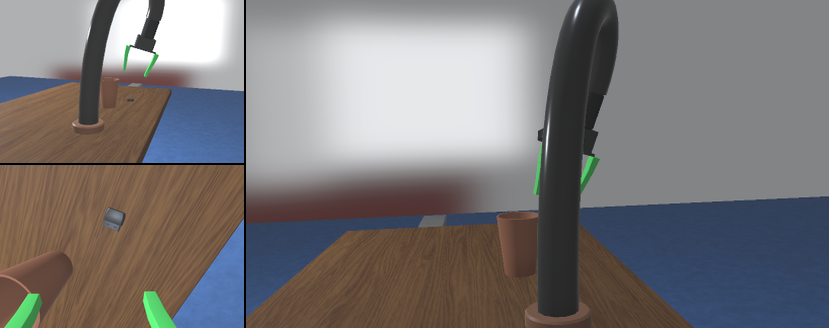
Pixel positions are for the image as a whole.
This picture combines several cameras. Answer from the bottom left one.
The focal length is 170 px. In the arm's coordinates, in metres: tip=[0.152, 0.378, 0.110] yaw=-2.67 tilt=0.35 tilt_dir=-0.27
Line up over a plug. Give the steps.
Plug: at (114, 219)
Going straight down, the gripper lands at: (119, 247)
Gap right in the image: about -0.006 m
Gap up in the image: about 0.043 m
Image right, in the arm's axes = (cos(yaw), sin(yaw)) = (cos(-2.67), sin(-2.67)) = (-0.891, -0.454)
Image up, in the arm's axes = (-sin(yaw), cos(yaw)) = (0.454, -0.891)
Move = gap right * image right + gap up * image up = -0.006 * (-0.891, -0.454) + 0.043 * (0.454, -0.891) = (0.025, -0.036) m
New position = tip + move = (0.152, 0.378) + (0.025, -0.036) = (0.177, 0.342) m
Length of the move = sqrt(0.025^2 + (-0.036)^2) = 0.044 m
Already lined up (within 0.02 m)? 0.044 >= 0.02, so no
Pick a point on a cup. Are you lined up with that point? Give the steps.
Cup: at (33, 278)
Going straight down, the gripper lands at: (119, 247)
Gap right in the image: about -0.081 m
Gap up in the image: about -0.011 m
Image right, in the arm's axes = (cos(yaw), sin(yaw)) = (cos(-2.67), sin(-2.67)) = (-0.891, -0.454)
Image up, in the arm's axes = (-sin(yaw), cos(yaw)) = (0.454, -0.891)
Move = gap right * image right + gap up * image up = -0.081 * (-0.891, -0.454) + (-0.011) * (0.454, -0.891) = (0.067, 0.047) m
New position = tip + move = (0.152, 0.378) + (0.067, 0.047) = (0.219, 0.425) m
Length of the move = sqrt(0.067^2 + 0.047^2) = 0.082 m
Lined up (within 0.02 m)? 0.082 >= 0.02, so no
